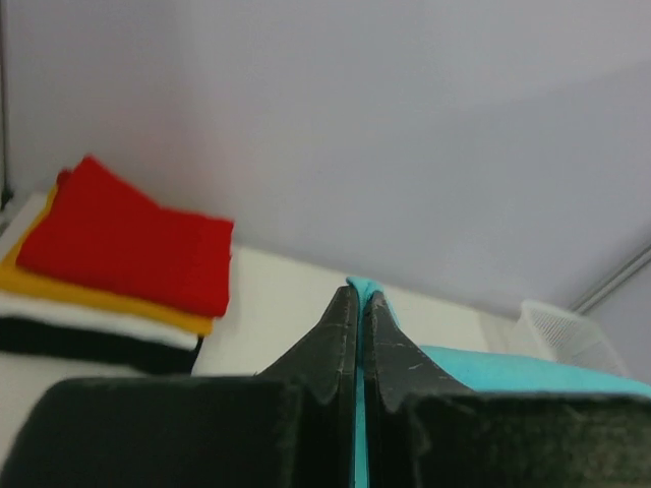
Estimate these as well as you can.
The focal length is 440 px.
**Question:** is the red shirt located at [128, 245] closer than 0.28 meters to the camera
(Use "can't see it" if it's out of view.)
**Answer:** no

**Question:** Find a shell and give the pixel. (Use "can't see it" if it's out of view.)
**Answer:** can't see it

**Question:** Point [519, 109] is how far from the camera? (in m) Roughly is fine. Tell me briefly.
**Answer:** The depth is 0.68 meters.

